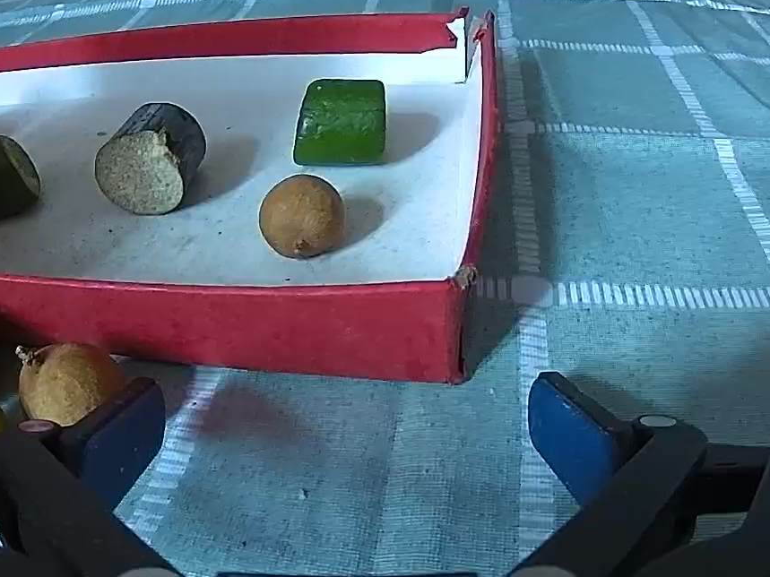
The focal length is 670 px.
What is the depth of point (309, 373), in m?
0.176
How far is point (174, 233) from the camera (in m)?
0.234
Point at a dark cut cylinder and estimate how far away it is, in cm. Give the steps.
Location: (147, 167)
Edges: (115, 202), (194, 118)
Size in pixels = sqrt((194 - 115)**2 + (202 - 118)**2) = 115 px
Actual size ~ 4.3 cm
Depth = focal length * actual size / size in pixels = 670 * 4.3 / 115 = 25.1 cm
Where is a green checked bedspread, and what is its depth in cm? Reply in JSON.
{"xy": [735, 231], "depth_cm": 20.9}
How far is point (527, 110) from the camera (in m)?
0.290
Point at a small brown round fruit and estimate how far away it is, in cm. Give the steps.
Location: (301, 215)
Edges: (259, 216), (344, 216)
Size in pixels = 344 - 259 = 85 px
Actual size ~ 2.7 cm
Depth = focal length * actual size / size in pixels = 670 * 2.7 / 85 = 21.3 cm
